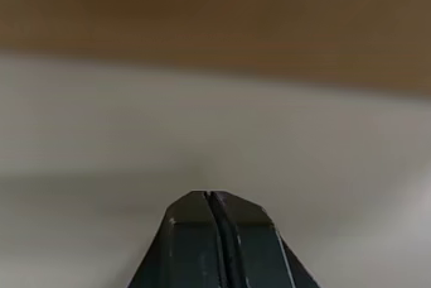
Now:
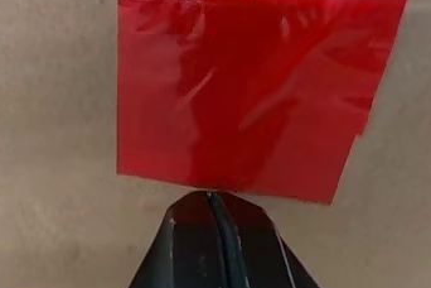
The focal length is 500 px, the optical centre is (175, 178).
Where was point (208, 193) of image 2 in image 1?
on the gripper
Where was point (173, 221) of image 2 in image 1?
on the gripper
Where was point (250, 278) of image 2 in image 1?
on the gripper
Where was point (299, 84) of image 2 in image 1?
out of view
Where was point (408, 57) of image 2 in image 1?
out of view
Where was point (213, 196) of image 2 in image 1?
on the gripper
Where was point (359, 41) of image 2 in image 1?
out of view
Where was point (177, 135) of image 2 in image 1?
out of view
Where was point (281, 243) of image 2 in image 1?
on the gripper
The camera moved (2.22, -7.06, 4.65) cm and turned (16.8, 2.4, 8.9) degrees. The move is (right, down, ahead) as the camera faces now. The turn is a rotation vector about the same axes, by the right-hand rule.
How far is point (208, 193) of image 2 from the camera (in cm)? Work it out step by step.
Match in image 1: it moves with the camera, so can't triangulate
Estimated depth ≈ 8.4 cm
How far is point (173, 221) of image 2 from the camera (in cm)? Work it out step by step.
Match in image 1: it moves with the camera, so can't triangulate
Estimated depth ≈ 7.4 cm
